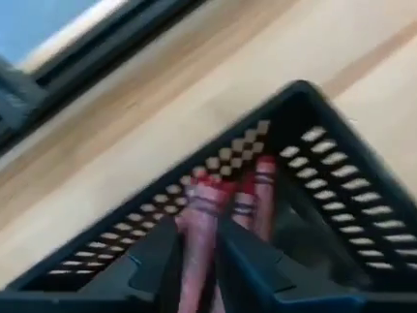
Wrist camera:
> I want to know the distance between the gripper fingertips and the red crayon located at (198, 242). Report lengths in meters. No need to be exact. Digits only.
0.04
